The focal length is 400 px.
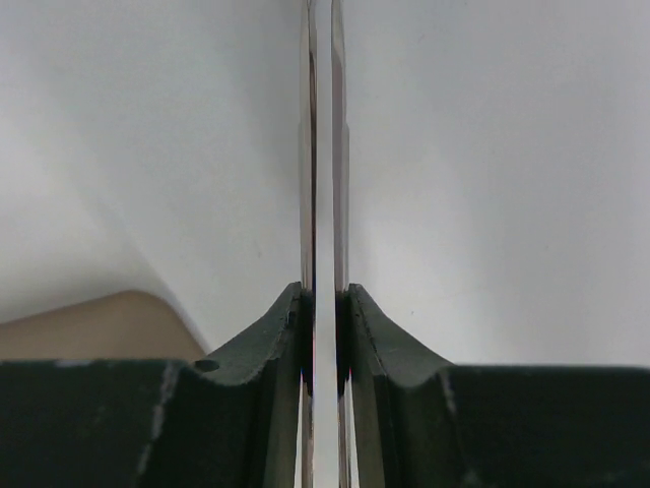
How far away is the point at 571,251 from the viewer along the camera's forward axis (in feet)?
0.564

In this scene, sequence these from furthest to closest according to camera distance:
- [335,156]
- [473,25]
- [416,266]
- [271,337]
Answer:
[416,266] > [335,156] > [473,25] > [271,337]

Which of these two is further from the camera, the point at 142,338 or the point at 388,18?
the point at 142,338

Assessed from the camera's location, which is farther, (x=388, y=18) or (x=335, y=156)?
(x=335, y=156)

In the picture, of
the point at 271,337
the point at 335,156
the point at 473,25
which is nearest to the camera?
the point at 271,337

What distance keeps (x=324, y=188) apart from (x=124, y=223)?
3.78 inches

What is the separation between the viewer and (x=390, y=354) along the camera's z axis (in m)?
0.083

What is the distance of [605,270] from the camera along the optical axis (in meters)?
0.175

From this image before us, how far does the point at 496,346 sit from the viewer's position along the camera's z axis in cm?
20.5

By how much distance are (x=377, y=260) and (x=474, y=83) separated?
0.271 feet

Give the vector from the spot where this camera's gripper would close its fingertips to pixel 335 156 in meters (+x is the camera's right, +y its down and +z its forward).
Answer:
(0.004, -0.053, 0.008)

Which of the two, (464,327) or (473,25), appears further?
(464,327)

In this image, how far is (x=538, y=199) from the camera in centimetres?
16.1

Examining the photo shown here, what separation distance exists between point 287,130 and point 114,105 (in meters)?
0.069

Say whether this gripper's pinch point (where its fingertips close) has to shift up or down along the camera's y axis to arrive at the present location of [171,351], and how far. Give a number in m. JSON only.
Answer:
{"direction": "down", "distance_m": 0.037}

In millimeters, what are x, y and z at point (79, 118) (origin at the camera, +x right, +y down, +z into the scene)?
(-100, -51, 158)

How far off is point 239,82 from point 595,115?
130 mm

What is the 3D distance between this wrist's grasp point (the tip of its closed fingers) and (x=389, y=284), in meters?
0.050

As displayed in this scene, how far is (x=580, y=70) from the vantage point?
5.28 inches

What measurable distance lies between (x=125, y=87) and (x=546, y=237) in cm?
18.1

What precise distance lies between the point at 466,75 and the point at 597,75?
44 millimetres

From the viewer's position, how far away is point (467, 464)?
0.029 m

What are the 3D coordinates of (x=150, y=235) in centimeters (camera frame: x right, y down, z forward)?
(-8.4, -0.5, 18.6)

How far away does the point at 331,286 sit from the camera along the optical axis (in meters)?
0.192

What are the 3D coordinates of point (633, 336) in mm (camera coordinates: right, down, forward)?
(150, 44, 194)

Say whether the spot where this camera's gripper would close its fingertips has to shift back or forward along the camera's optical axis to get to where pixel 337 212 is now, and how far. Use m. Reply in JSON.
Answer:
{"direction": "forward", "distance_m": 0.022}

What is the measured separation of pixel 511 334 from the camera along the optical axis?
0.657 feet
